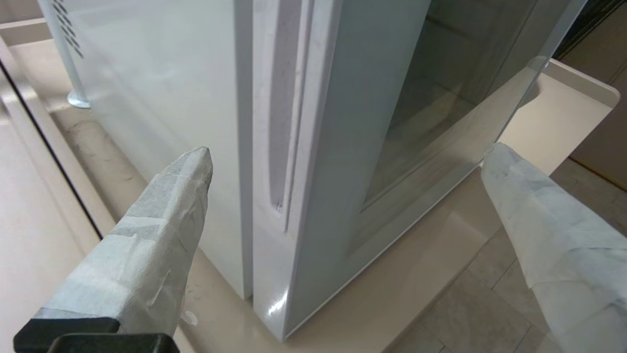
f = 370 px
From the camera's viewpoint, the farther of the mini fridge near (171, 70) and the door near (341, 137) is the mini fridge.
Point (0, 103) and the grip groove near (285, 93) differ in depth, and the closer of them is the grip groove near (285, 93).
From the viewpoint of this photo, point (51, 197) is 0.414 m away.
Between point (238, 263) and point (6, 275), the nearer to the camera turns out to be point (238, 263).
Seen from the camera, point (257, 308) lies at a depth of 0.323 m.
Measured from the camera, point (368, 329) is 0.349 m away.
The distance between the lens and point (34, 251) is 0.369 m.
The distance from the mini fridge near (171, 70) to the grip groove near (285, 93) is 0.109 m.
